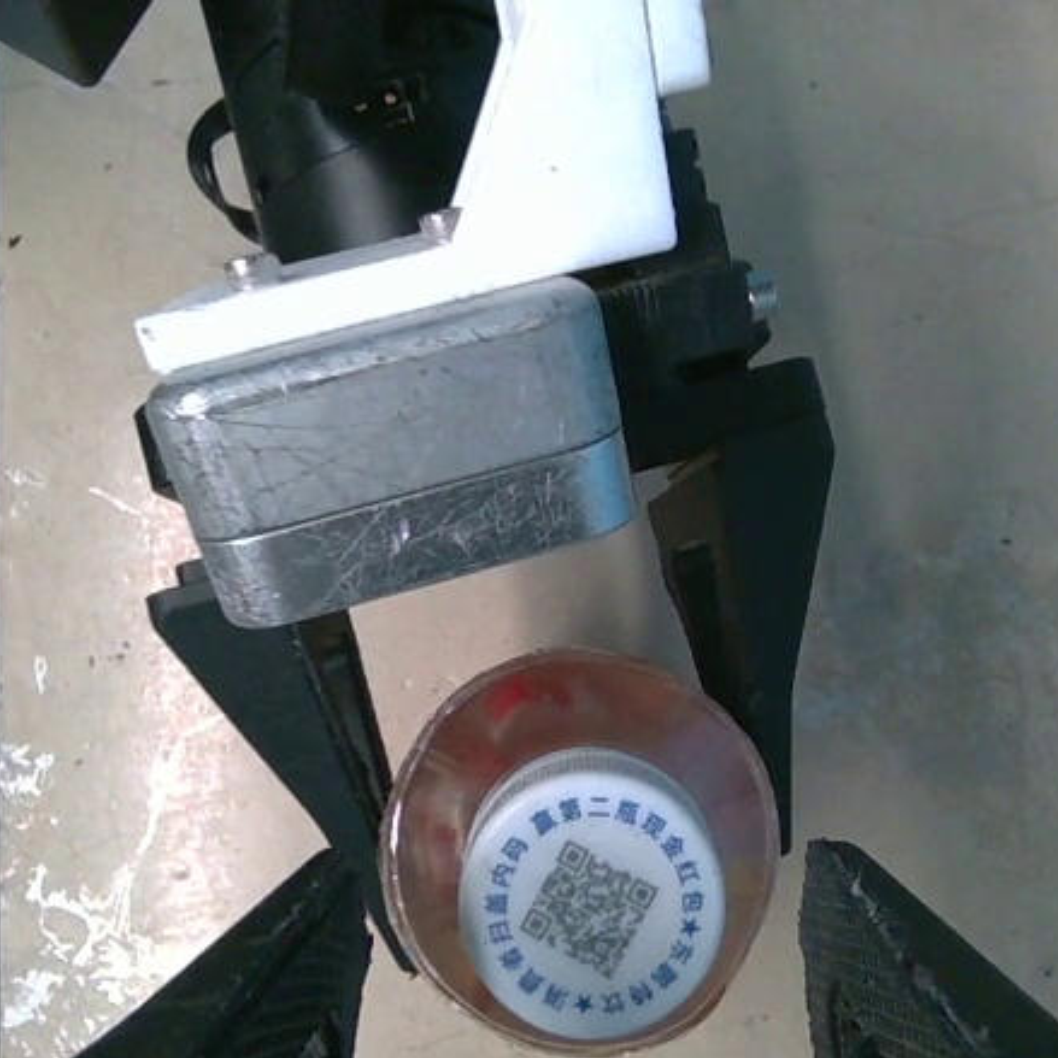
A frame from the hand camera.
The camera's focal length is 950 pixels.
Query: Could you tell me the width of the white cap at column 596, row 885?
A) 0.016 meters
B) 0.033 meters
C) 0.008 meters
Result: B) 0.033 meters
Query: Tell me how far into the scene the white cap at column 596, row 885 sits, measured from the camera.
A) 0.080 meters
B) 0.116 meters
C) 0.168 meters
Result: B) 0.116 meters
